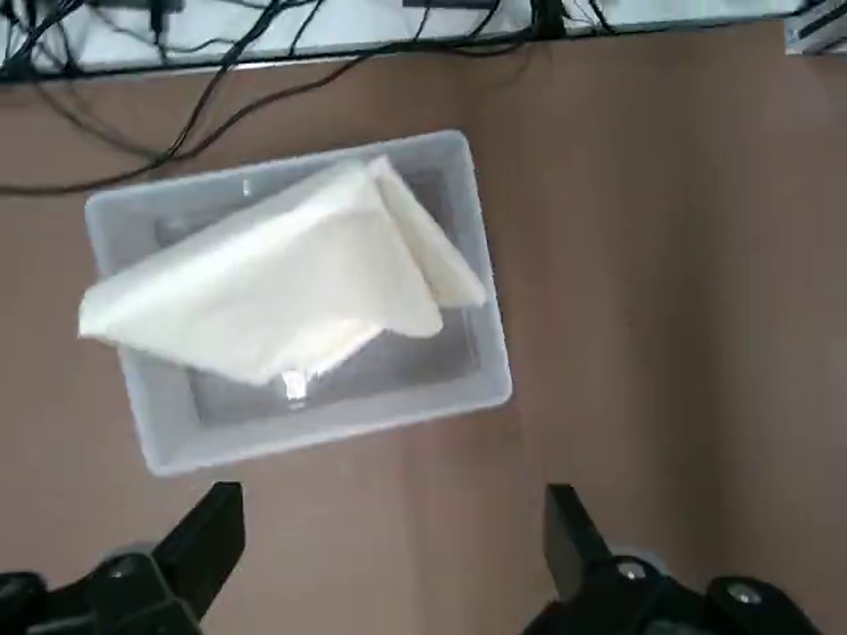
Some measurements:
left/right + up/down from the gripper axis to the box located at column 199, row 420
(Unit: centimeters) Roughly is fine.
23 cm to the left, 9 cm down

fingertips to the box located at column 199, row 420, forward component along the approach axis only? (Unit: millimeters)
351 mm

